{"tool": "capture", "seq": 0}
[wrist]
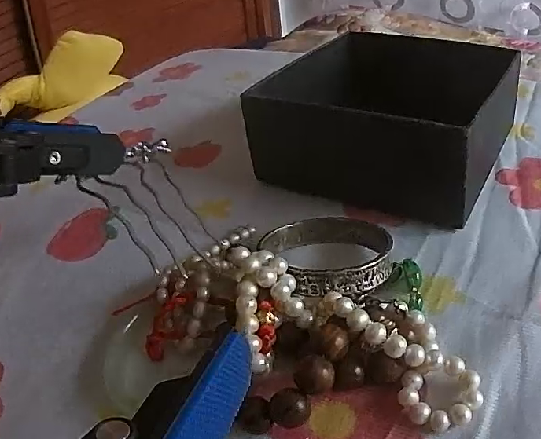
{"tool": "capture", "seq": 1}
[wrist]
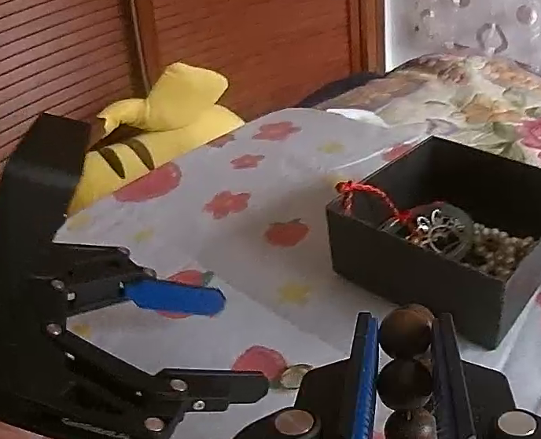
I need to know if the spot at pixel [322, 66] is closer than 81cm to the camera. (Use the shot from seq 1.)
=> no
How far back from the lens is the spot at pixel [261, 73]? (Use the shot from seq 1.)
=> about 120.6cm
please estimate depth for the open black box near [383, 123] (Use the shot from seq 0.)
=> about 21.3cm
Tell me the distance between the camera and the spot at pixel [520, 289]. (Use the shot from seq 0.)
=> about 18.8cm
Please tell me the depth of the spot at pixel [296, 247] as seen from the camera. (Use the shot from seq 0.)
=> about 23.6cm
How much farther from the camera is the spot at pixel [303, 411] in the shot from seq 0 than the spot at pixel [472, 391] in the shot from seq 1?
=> 6.6cm
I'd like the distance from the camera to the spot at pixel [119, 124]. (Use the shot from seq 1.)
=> about 85.4cm
